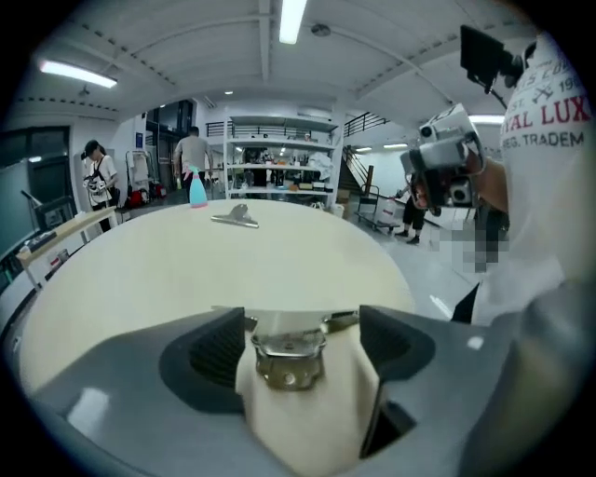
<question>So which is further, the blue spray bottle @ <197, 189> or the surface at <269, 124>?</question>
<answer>The surface at <269, 124> is more distant.</answer>
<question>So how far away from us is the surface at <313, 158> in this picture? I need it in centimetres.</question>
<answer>About 216.6cm from the camera.</answer>
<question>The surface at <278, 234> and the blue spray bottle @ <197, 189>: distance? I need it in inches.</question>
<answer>I'd say 19.0in.</answer>
